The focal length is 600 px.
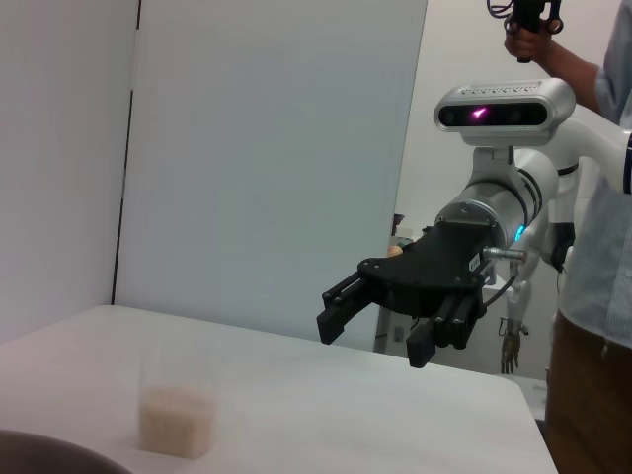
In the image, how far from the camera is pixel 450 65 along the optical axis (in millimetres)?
2504

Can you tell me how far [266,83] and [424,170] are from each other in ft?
6.029

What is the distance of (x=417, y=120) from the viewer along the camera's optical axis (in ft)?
8.385

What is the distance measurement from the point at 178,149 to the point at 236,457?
492mm

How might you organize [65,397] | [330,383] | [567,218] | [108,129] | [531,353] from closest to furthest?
[65,397], [330,383], [108,129], [567,218], [531,353]

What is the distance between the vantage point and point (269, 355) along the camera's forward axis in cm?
75.5

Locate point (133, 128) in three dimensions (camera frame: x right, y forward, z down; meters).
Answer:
(-0.252, 0.869, -0.159)

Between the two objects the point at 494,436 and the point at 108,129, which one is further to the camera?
the point at 108,129

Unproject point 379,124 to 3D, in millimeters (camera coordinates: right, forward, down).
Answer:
(92, 793, -151)

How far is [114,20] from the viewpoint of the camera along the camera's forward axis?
78.8 cm

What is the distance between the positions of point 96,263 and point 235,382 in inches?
12.57

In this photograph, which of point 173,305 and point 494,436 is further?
point 173,305

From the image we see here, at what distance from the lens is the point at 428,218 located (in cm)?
258.3

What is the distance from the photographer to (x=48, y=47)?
67.0 cm

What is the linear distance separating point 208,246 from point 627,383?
645 millimetres

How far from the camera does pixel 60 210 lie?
74.6cm

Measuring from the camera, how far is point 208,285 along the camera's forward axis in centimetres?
87.5

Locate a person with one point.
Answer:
(597, 247)
